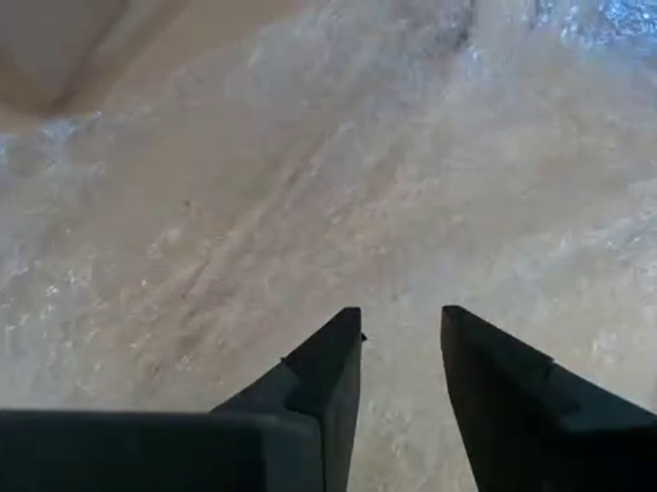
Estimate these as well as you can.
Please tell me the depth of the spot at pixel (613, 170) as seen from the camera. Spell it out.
twenty centimetres
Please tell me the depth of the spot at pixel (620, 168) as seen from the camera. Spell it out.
twenty centimetres
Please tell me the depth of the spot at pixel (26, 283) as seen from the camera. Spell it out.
seventeen centimetres
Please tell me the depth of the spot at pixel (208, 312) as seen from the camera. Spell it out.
seventeen centimetres
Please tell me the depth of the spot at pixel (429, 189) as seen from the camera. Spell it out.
nineteen centimetres
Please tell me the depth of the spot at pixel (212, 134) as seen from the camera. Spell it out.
twenty centimetres
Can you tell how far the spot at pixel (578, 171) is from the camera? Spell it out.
twenty centimetres
